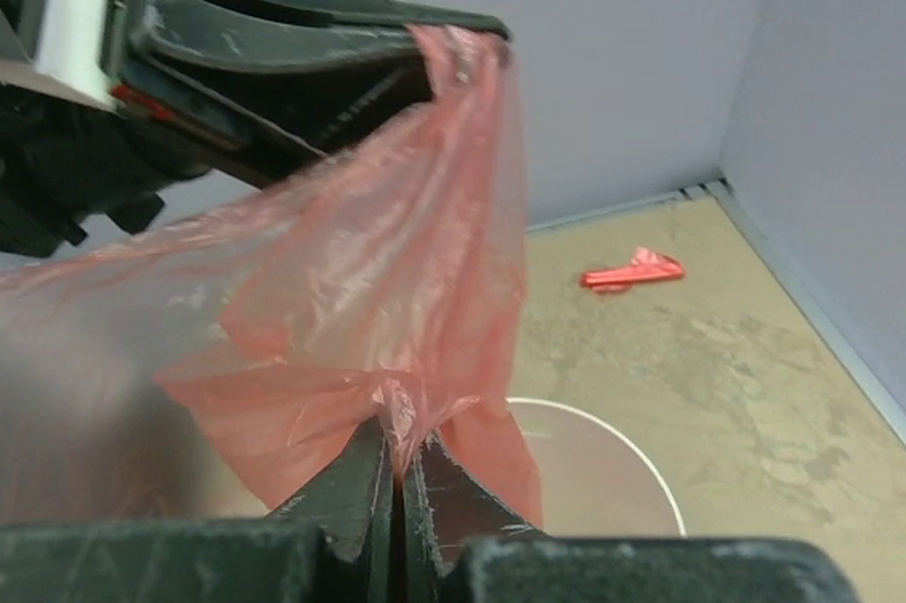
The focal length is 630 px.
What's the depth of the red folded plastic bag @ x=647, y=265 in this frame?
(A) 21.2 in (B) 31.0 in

B

